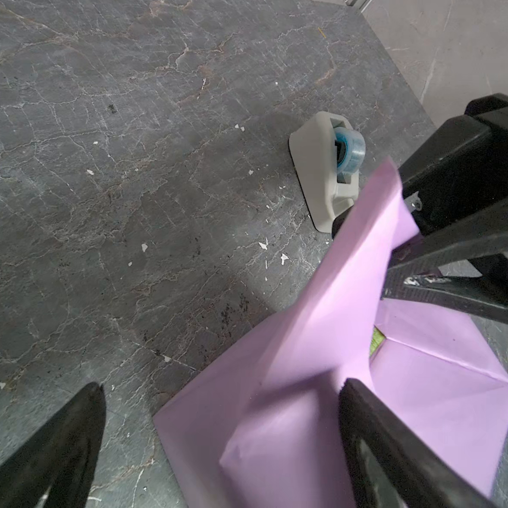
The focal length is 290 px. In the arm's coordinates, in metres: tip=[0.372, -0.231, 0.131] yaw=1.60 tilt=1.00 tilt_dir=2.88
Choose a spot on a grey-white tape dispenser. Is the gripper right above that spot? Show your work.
Grey-white tape dispenser: at (326, 170)
Spot straight below the gripper: (149, 398)
Gap right in the image ≈ 0.154 m
Gap up in the image ≈ 0.193 m
Image right, in the arm's axes = (cos(yaw), sin(yaw)) = (cos(1.60), sin(1.60)) = (-0.029, 1.000)
Image up, in the arm's axes = (-sin(yaw), cos(yaw)) = (-1.000, -0.029)
Move = gap right · image right + gap up · image up = 0.154 · (-0.029, 1.000) + 0.193 · (-1.000, -0.029) = (-0.197, 0.148) m
New position = tip + move = (0.372, -0.231) + (-0.197, 0.148) = (0.175, -0.083) m
Length of the move = √((-0.197)² + 0.148²) = 0.246 m
Lined up (within 0.02 m)? 0.246 ≥ 0.02, so no
